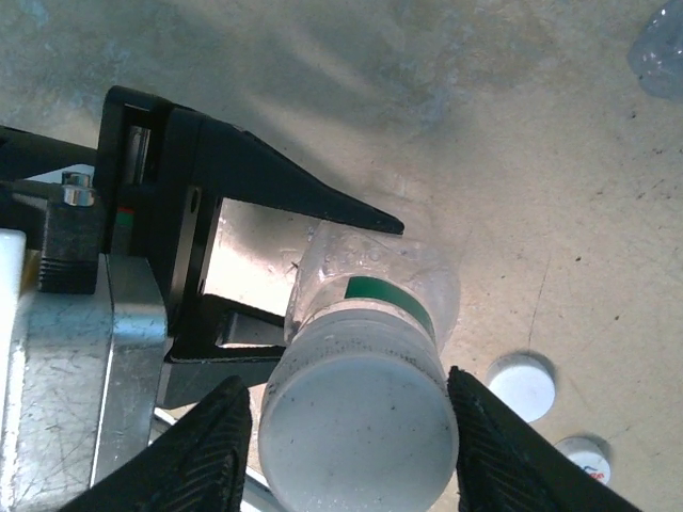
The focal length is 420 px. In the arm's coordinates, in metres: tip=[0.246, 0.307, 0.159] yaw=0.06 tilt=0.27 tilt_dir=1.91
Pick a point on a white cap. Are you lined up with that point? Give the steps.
White cap: at (356, 437)
Going straight down, the gripper lands at: (348, 396)
Offset right in the picture ≈ 0.003 m
Offset up in the picture ≈ 0.000 m
Picture right, in the arm's axes = (cos(yaw), sin(yaw)) = (cos(0.06), sin(0.06)) = (0.998, 0.060)
Picture up, in the arm's axes = (-sin(yaw), cos(yaw)) = (-0.060, 0.998)
Move = offset right × picture right + offset up × picture up = 0.003 × (0.998, 0.060) + 0.000 × (-0.060, 0.998) = (0.003, 0.000) m
Goal = tip + move = (0.246, 0.307) + (0.003, 0.000) = (0.249, 0.307) m
Distance to move = √(0.003² + 0.000²) = 0.003 m
Lined up (within 0.02 m)? 0.003 < 0.02, so yes
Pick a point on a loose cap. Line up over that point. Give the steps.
Loose cap: at (521, 384)
Going straight down, the gripper lands at: (348, 396)
Offset right in the picture ≈ 0.091 m
Offset up in the picture ≈ -0.078 m (measured parallel to the ground, though from here the point appears above the landing spot)
Picture right, in the arm's axes = (cos(yaw), sin(yaw)) = (cos(0.06), sin(0.06)) = (0.998, 0.060)
Picture up, in the arm's axes = (-sin(yaw), cos(yaw)) = (-0.060, 0.998)
Move = offset right × picture right + offset up × picture up = 0.091 × (0.998, 0.060) + (-0.078) × (-0.060, 0.998) = (0.095, -0.072) m
Goal = tip + move = (0.246, 0.307) + (0.095, -0.072) = (0.341, 0.235) m
Distance to move = √(0.095² + (-0.072)²) = 0.119 m
Lined up already (within 0.02 m)? 0.119 ≥ 0.02, so no
